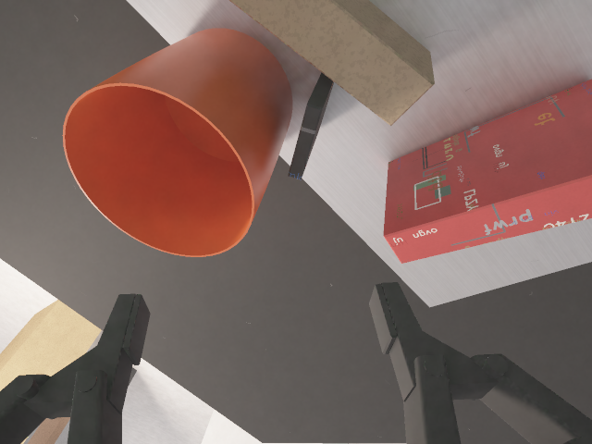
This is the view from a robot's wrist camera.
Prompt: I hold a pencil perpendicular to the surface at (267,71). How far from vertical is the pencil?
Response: approximately 86 degrees

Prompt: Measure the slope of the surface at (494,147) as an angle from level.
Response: approximately 90 degrees

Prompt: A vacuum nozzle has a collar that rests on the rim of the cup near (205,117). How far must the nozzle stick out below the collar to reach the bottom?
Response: approximately 9cm

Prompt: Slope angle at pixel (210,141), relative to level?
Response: approximately 0 degrees

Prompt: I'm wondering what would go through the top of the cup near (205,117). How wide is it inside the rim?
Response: approximately 9cm

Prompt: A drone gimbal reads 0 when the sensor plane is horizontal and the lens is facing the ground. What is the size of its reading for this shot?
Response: approximately 43 degrees

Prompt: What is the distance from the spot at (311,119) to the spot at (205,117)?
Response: approximately 5cm

